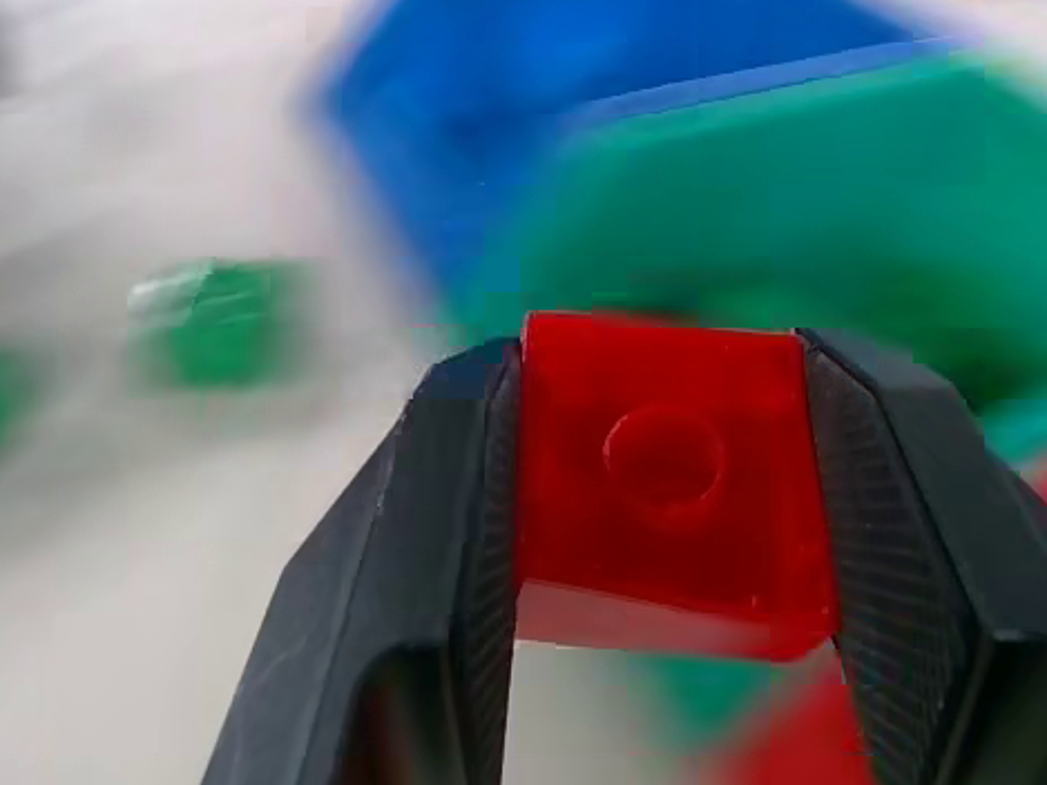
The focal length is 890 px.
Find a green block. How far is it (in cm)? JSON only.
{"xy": [217, 324], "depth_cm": 24.1}
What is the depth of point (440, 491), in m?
0.067
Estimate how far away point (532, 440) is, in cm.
9.0
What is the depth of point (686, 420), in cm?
9.0
